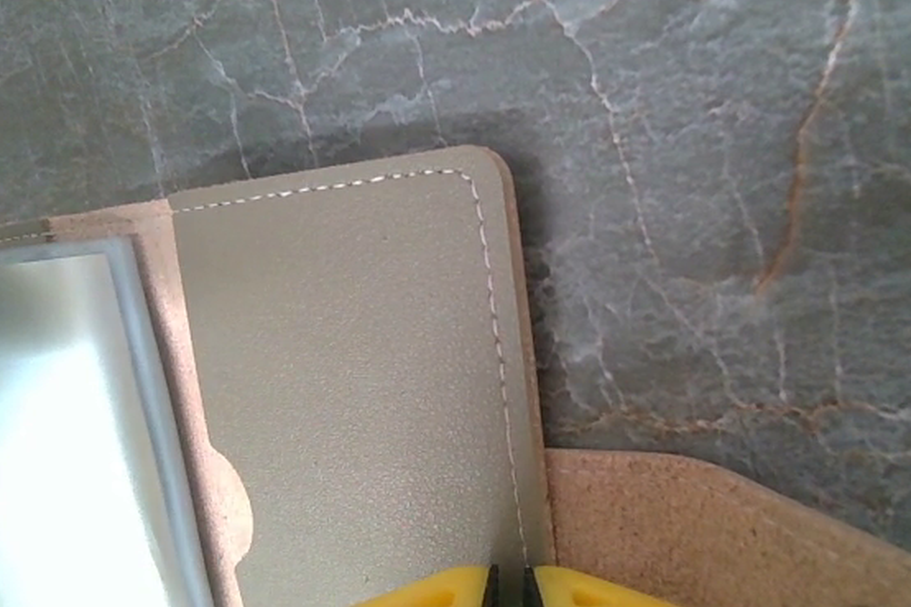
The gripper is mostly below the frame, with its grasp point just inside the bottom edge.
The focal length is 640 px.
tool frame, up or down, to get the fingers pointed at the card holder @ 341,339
up
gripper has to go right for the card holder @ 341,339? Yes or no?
no
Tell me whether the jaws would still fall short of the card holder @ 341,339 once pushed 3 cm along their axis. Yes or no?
no
